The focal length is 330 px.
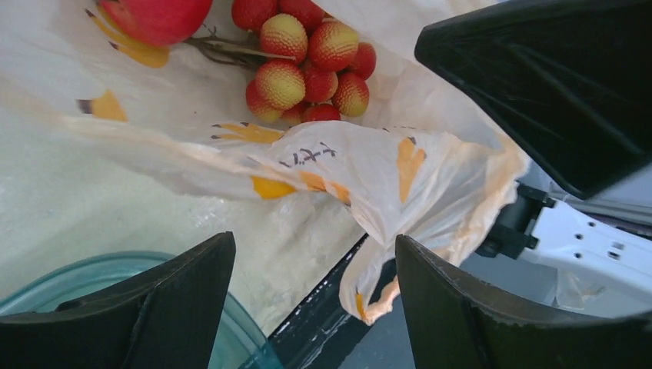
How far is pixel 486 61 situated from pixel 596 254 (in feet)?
1.00

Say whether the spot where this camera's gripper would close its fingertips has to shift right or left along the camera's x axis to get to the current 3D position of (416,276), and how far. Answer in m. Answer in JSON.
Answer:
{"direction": "right", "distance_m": 0.037}

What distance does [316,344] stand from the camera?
0.40 metres

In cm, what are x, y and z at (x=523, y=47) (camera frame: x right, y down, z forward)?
(6.0, -4.4, 10.2)

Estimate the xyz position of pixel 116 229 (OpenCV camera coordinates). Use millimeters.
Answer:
(-179, 35, 273)

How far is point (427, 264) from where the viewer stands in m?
0.10

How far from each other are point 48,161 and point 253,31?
0.18 meters

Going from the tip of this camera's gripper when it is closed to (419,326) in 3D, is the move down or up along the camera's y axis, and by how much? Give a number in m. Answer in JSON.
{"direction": "down", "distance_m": 0.022}

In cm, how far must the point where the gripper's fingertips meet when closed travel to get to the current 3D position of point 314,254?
24.5

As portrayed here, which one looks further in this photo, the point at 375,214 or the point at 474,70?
the point at 375,214

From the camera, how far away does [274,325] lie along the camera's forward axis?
37.4 centimetres

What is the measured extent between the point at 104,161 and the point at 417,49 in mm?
254

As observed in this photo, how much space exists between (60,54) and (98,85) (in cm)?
2.9

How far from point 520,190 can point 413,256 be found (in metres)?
0.29

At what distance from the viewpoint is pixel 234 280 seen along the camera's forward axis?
0.34 m

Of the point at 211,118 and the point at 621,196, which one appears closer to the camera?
the point at 211,118

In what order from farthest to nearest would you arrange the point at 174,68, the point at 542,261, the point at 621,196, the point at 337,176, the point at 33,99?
the point at 621,196 > the point at 542,261 > the point at 174,68 > the point at 33,99 > the point at 337,176

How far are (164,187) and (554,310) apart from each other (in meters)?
0.29

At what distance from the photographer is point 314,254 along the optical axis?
15.29 inches

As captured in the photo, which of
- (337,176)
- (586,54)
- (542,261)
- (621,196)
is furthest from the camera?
(621,196)

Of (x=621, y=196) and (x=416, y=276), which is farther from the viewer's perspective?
(x=621, y=196)

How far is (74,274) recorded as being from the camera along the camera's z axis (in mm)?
191

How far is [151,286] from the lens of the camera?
8.5 cm

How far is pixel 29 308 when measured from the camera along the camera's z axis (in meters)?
0.18

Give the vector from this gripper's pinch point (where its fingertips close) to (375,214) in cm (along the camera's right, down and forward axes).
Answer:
(3.3, -0.9, 3.7)

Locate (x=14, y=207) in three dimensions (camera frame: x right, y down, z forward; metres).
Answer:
(-0.228, 0.015, 0.236)

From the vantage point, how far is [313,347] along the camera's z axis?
1.317 ft
